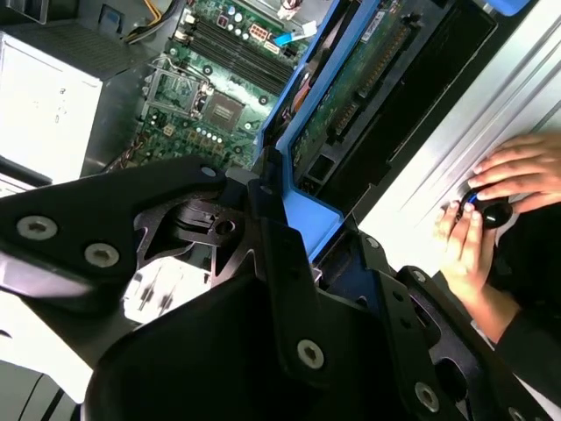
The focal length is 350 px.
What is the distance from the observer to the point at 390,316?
0.285 feet

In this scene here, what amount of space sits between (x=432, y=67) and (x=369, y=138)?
30 millimetres

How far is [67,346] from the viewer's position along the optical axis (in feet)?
0.201

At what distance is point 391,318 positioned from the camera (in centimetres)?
8.6

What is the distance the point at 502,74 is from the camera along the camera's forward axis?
1.383 feet

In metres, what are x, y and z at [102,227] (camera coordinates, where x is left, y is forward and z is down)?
(0.037, 0.072, 0.004)

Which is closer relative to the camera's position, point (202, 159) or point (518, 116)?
point (202, 159)

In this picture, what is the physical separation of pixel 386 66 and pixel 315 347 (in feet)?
0.306

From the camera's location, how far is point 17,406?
3.620 ft

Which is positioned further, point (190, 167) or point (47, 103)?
point (47, 103)

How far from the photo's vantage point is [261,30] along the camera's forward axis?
1.243ft

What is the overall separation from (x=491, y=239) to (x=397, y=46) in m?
0.461

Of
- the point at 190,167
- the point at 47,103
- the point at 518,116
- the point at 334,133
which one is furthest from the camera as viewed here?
the point at 518,116

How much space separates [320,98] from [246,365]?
4.64 inches

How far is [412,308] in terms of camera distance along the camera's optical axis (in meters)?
0.094

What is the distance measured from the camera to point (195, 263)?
37.4cm

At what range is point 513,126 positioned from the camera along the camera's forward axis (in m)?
0.455

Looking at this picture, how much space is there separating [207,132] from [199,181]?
14.47 inches

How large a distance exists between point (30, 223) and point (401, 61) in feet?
0.366

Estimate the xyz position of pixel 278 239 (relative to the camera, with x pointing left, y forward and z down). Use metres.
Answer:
(0.000, 0.092, 0.008)

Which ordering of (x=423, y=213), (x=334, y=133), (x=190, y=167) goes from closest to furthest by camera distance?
(x=190, y=167), (x=334, y=133), (x=423, y=213)

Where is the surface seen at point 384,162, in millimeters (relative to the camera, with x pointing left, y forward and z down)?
(-39, 129, -17)
